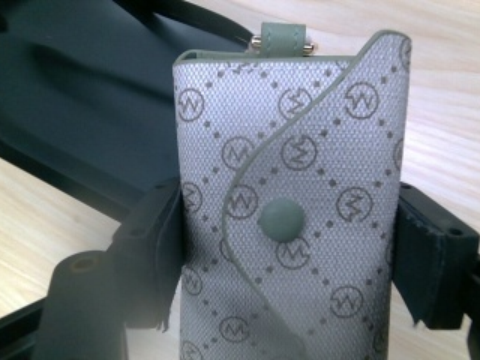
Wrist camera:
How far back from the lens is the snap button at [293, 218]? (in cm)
7.6 centimetres, roughly.

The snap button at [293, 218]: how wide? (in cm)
About 1.1 centimetres, judging by the image.

